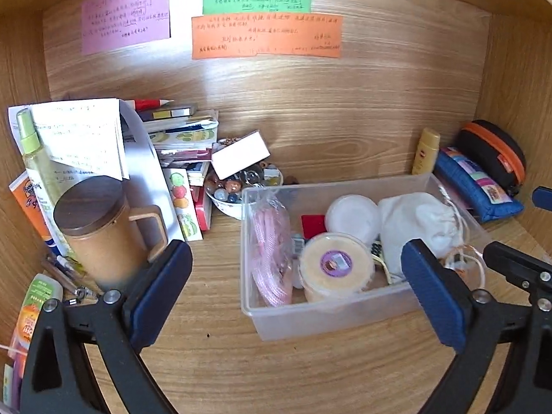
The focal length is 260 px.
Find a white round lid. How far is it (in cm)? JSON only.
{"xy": [352, 214], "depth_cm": 29.0}
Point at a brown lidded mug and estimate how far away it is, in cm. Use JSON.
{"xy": [100, 233], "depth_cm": 18.0}
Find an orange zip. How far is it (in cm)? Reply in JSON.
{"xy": [492, 154], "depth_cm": 34.0}
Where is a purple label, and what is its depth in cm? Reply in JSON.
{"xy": [337, 265], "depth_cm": 21.3}
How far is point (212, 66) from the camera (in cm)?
31.9
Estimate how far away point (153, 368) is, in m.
0.160
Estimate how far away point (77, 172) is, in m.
0.221
